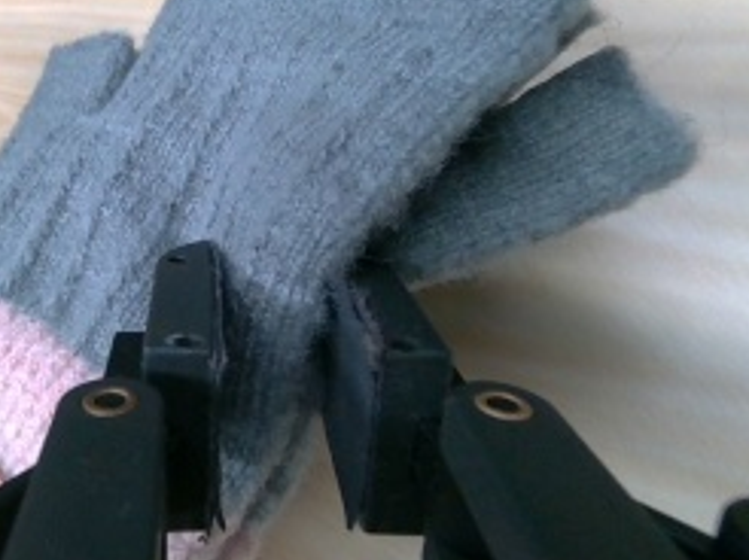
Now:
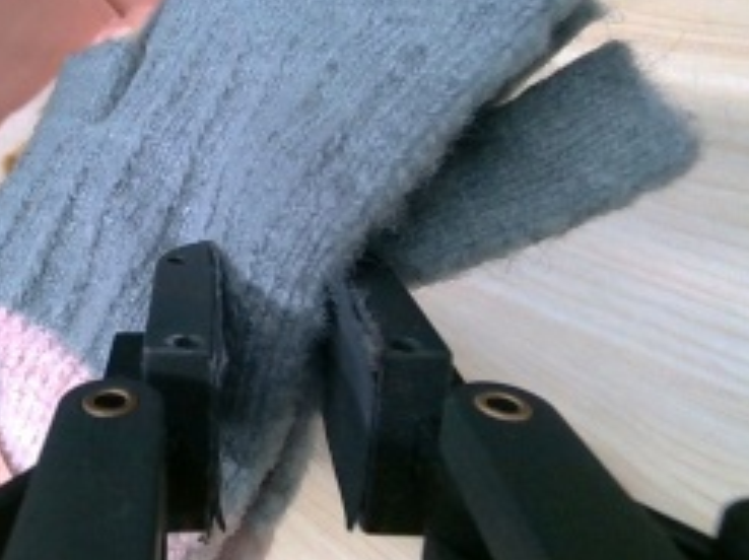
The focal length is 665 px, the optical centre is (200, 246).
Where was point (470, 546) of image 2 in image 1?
on the gripper
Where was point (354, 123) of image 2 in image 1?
moved
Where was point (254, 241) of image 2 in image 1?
moved
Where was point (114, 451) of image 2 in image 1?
on the gripper
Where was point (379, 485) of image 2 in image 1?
on the gripper
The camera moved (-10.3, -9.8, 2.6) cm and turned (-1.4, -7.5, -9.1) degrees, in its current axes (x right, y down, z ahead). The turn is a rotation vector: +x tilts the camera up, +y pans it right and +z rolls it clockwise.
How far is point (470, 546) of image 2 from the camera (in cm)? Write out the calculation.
In image 1: it moves with the camera, so can't triangulate
Estimated depth: about 6.4 cm
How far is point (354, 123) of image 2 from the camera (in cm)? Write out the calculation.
In image 1: it moved, so can't triangulate
Estimated depth: about 9.6 cm
